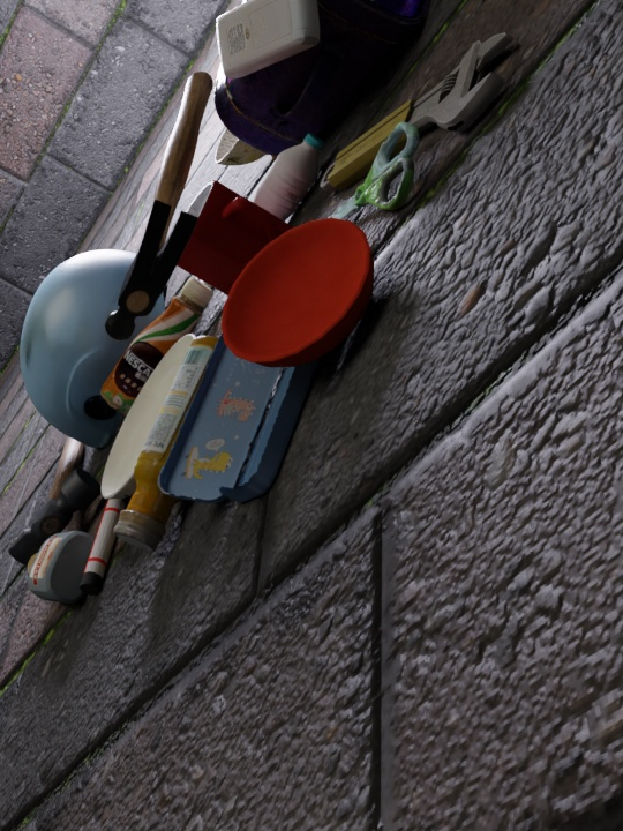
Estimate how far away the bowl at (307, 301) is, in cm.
74.4
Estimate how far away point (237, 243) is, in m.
0.927
